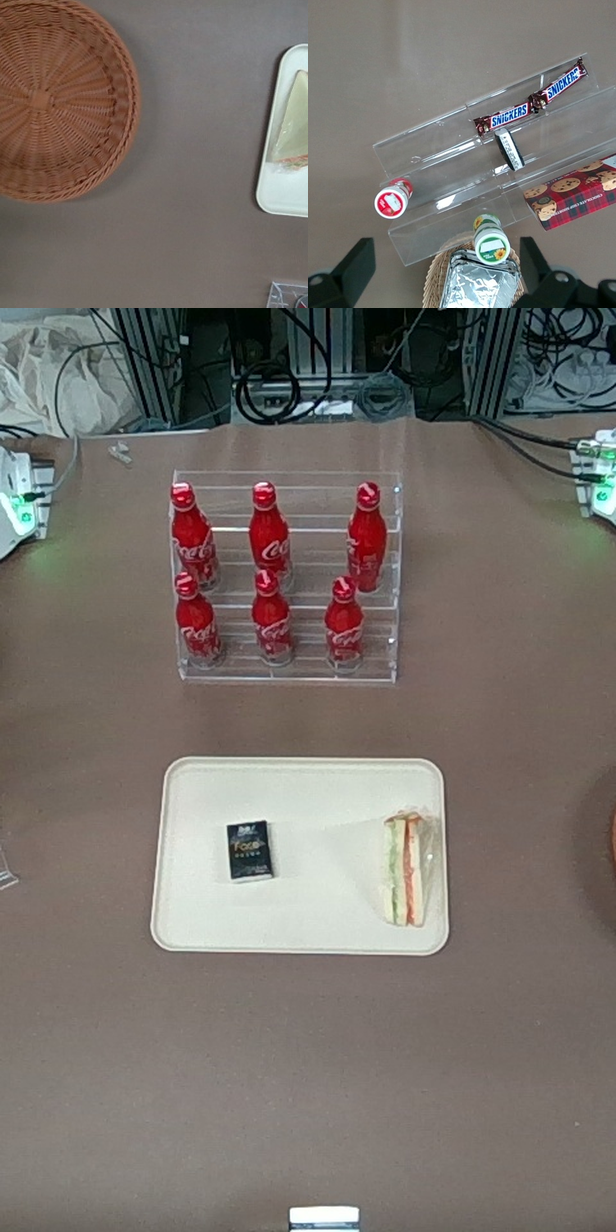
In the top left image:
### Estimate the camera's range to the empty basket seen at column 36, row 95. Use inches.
22.7 in

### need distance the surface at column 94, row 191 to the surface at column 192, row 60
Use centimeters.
25.3 cm

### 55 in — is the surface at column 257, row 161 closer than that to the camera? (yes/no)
yes

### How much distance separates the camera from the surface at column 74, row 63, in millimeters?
576 mm

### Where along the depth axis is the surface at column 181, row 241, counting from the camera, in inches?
25.3 in

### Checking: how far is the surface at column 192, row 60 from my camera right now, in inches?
23.8 in

